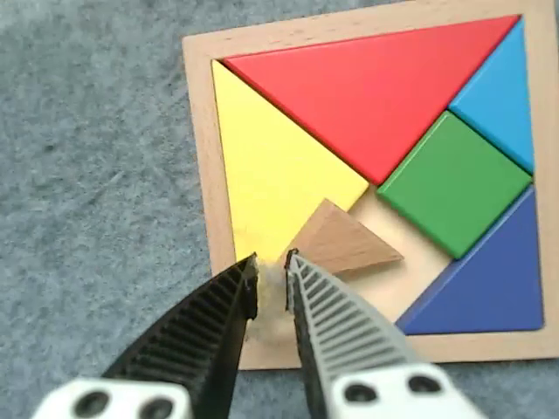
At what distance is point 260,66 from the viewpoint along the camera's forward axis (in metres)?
0.133

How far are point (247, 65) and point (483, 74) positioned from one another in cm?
7.5

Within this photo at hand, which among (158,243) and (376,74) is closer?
(376,74)

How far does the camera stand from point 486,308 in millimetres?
130

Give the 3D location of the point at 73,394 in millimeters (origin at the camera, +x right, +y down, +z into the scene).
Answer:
(-37, 33, 72)

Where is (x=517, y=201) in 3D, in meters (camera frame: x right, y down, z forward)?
(0.076, -0.003, 0.126)

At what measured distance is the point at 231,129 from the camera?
138 millimetres

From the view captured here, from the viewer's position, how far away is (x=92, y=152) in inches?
5.99

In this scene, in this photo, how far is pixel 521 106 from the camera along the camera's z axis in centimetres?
12.4

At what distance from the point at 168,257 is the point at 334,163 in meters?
0.073

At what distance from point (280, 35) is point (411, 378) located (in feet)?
0.357

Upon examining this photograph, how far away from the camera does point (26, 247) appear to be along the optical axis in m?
0.159

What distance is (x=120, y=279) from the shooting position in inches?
6.11

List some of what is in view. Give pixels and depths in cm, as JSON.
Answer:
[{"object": "red triangle", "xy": [366, 87], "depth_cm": 12.9}, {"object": "square wooden tray", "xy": [210, 156], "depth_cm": 14.1}, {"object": "dark blue triangle", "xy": [489, 288], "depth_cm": 12.9}, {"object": "yellow triangle", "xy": [272, 175], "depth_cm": 13.7}, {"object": "light blue triangle", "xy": [498, 97], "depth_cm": 12.4}, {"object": "wood-coloured triangle", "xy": [341, 245], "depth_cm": 13.3}]

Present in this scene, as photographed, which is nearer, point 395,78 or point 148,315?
point 395,78

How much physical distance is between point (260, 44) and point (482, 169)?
83 mm

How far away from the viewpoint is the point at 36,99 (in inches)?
6.04
